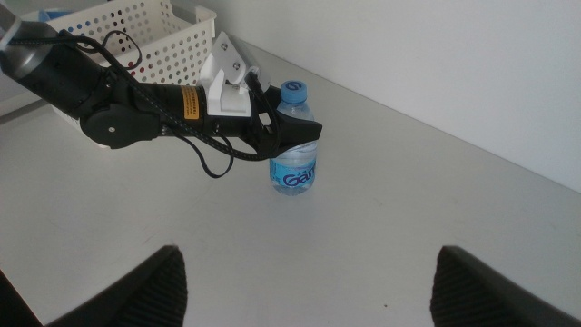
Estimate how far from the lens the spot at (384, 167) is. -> 63.8 centimeters.
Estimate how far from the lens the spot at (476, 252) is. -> 52.3 centimeters.
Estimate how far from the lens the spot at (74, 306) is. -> 46.3 centimeters.
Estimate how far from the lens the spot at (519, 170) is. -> 63.6 centimeters.
